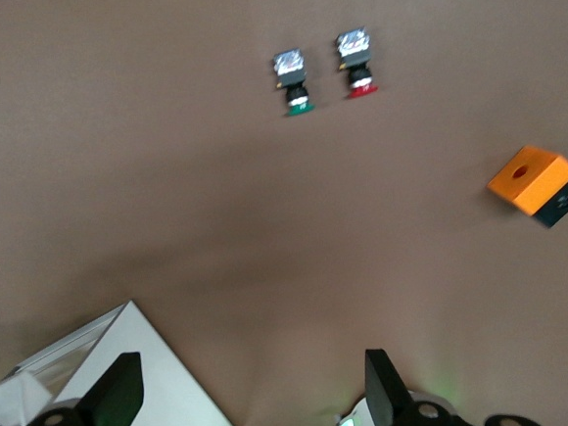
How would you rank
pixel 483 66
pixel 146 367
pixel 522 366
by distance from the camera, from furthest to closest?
1. pixel 522 366
2. pixel 146 367
3. pixel 483 66

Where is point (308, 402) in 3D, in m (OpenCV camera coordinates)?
(0.047, 0.359, 0.708)

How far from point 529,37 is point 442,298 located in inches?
15.24

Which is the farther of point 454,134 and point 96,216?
point 96,216

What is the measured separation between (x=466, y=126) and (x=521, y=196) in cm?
11.8

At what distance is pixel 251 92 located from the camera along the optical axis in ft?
1.704

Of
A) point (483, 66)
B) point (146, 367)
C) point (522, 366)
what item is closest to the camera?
point (483, 66)

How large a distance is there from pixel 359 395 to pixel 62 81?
0.711 metres

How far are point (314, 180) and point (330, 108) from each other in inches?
4.11

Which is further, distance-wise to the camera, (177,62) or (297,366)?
(297,366)

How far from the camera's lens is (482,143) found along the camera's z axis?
526 mm

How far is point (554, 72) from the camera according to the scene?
0.491m

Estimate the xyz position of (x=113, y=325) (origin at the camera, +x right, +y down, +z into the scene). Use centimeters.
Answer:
(-26.1, 17.2, 56.9)

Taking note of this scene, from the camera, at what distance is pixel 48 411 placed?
0.108m

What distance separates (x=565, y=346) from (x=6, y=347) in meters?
1.002

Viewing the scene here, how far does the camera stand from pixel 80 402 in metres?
0.112

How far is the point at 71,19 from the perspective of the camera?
0.499 metres

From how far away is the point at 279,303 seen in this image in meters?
0.633

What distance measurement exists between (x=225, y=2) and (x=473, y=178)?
0.414 meters

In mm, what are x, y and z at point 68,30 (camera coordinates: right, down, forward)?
(-290, -244, 504)

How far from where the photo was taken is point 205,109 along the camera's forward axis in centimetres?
53.1

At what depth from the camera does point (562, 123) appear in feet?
1.678

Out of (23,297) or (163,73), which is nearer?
(163,73)
